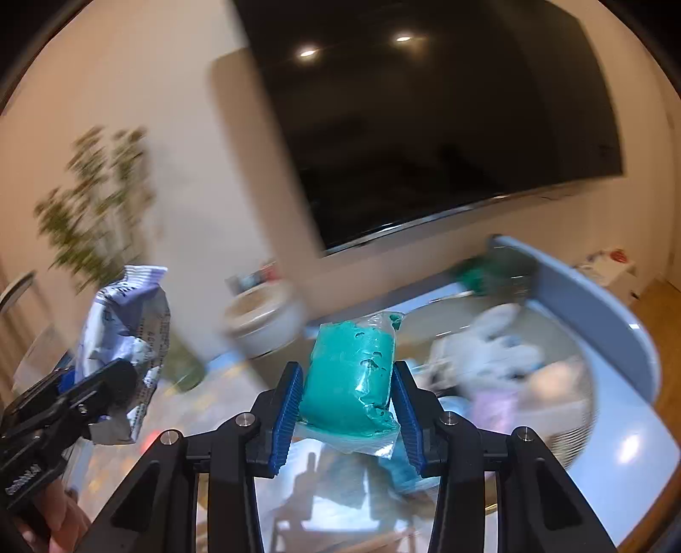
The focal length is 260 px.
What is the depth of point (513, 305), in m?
0.285
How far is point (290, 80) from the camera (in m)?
0.250
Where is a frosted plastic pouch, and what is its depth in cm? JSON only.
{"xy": [346, 396], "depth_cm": 8.9}
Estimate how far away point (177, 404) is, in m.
0.419
